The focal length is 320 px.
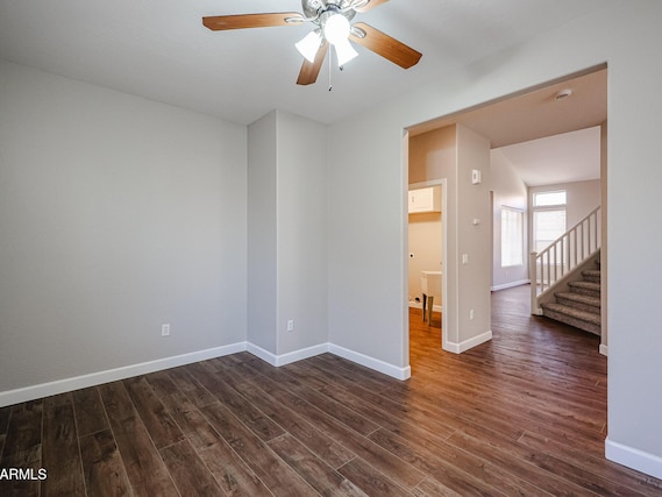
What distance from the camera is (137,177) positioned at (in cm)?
314

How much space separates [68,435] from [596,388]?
4.13 meters

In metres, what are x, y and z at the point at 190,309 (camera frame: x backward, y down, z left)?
(-3.48, 0.65, 1.51)

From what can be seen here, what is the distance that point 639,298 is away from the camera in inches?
69.8

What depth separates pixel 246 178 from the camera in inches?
153

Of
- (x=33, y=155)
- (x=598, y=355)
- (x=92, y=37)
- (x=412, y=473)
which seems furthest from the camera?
(x=598, y=355)

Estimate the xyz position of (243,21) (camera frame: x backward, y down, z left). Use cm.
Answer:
(-158, -111, 42)

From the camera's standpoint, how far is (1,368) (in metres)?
2.54

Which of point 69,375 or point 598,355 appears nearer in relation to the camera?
point 69,375

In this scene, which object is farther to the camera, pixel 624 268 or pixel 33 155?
pixel 33 155

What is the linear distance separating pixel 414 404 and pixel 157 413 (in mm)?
1984

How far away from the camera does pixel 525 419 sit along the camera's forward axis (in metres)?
2.33

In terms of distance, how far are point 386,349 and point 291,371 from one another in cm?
98

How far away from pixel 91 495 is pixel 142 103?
3125 mm

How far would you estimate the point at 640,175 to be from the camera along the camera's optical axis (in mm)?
1755

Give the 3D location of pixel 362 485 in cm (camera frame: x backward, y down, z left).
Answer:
(-171, 125, -17)

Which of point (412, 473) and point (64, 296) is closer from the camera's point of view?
point (412, 473)

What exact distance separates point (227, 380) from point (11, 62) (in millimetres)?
3141

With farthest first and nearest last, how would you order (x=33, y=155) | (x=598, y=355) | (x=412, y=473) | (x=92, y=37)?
1. (x=598, y=355)
2. (x=33, y=155)
3. (x=92, y=37)
4. (x=412, y=473)

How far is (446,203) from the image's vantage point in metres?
3.90

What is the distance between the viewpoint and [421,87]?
2871 millimetres

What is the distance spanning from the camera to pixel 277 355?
11.2 ft

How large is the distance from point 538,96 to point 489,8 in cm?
141
